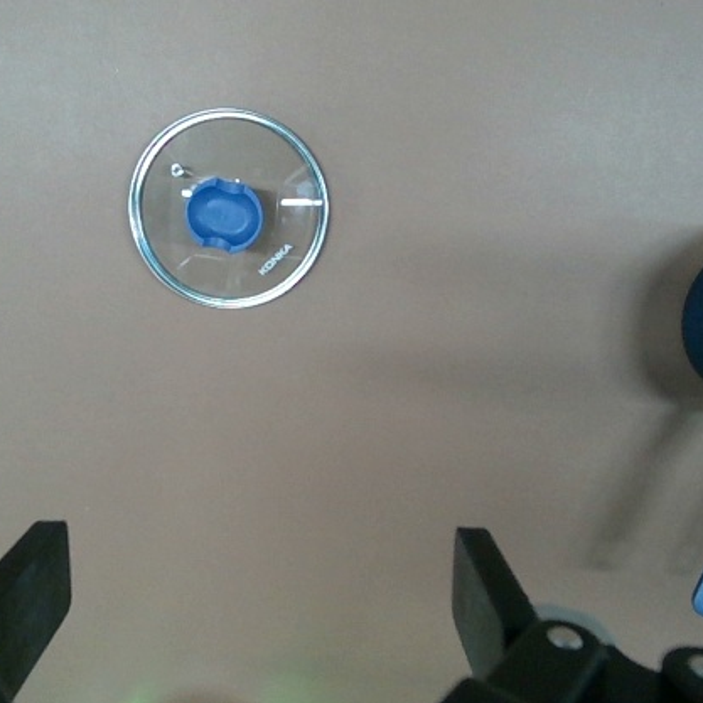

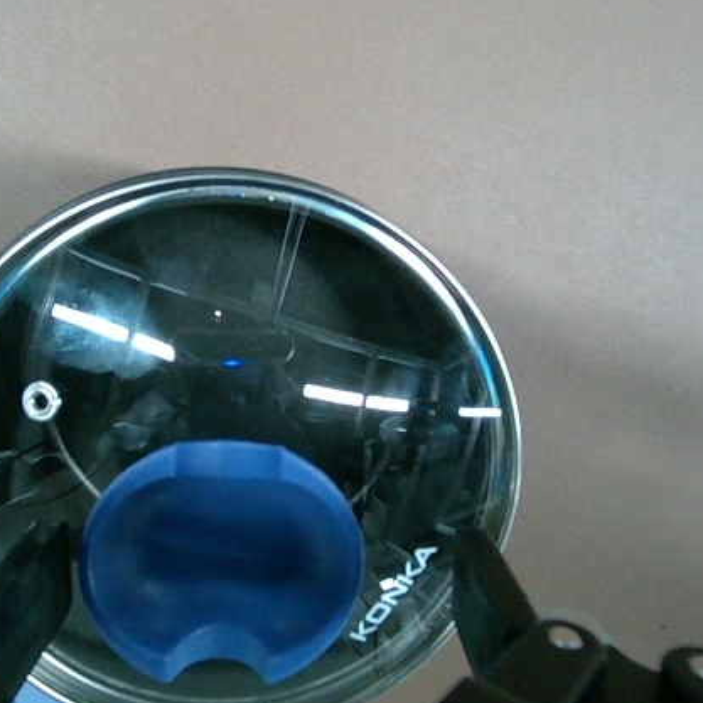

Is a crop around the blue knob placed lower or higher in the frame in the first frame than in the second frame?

higher

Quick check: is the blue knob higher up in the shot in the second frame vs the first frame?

no

